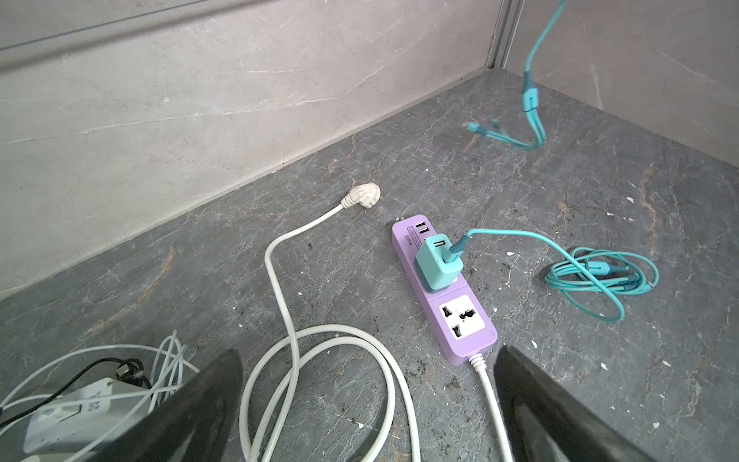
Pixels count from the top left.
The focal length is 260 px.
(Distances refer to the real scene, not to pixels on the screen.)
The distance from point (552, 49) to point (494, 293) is 57.3 centimetres.
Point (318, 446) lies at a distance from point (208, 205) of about 35.4 centimetres.
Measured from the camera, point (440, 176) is 42.4 centimetres away.
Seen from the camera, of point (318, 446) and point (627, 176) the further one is point (627, 176).
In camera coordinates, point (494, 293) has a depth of 30.4 centimetres.
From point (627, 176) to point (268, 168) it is 58.5 centimetres.
